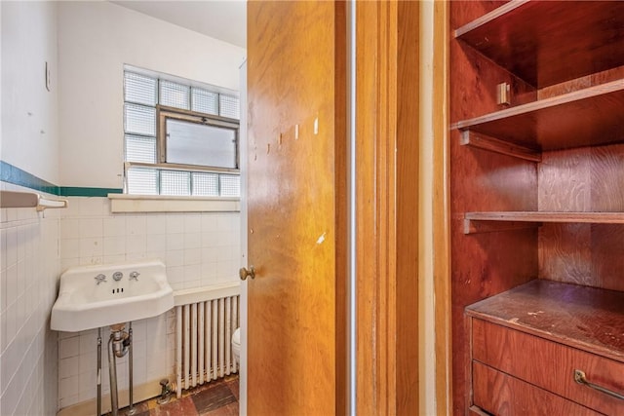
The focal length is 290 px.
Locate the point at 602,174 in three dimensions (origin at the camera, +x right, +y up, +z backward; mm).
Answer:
(842, 96, -840)

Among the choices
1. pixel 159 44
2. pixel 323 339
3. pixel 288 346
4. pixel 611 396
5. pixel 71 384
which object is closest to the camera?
pixel 611 396

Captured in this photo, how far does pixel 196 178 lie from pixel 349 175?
1.73 m

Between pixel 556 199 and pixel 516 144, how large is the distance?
256 mm

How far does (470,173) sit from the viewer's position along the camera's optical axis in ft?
2.32

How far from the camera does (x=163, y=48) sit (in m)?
1.94

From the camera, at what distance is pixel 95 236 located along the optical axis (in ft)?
5.58

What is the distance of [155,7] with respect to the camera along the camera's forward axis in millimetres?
1803

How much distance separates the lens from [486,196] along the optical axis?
754 millimetres

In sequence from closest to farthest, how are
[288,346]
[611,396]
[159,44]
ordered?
[611,396]
[288,346]
[159,44]

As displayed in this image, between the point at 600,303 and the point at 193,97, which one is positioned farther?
the point at 193,97

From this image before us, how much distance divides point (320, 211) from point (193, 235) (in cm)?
154

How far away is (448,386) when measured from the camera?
655mm

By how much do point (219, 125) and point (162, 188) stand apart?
638 mm

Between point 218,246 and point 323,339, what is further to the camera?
point 218,246

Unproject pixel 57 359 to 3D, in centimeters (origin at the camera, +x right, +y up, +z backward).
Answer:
(-139, -82, -158)

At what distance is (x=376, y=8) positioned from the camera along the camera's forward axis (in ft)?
2.11

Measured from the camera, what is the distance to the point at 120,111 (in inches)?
71.2

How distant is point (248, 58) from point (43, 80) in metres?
0.94

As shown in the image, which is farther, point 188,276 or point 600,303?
point 188,276

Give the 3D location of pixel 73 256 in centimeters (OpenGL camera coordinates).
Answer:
(-135, -28, -164)

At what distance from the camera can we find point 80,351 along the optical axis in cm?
165

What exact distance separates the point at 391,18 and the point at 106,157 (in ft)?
5.96
